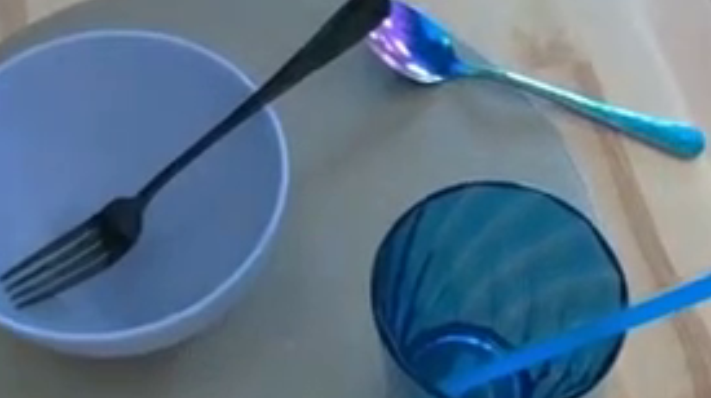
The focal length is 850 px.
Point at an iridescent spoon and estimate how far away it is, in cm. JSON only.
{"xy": [412, 42], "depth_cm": 45.2}
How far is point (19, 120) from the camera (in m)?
0.368
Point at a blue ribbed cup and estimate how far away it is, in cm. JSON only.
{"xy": [497, 267], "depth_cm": 34.3}
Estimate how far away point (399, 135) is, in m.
0.448
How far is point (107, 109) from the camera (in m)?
0.384
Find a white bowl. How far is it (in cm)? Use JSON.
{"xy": [89, 109], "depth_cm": 38.2}
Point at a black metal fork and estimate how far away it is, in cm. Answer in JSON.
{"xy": [84, 251], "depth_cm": 36.9}
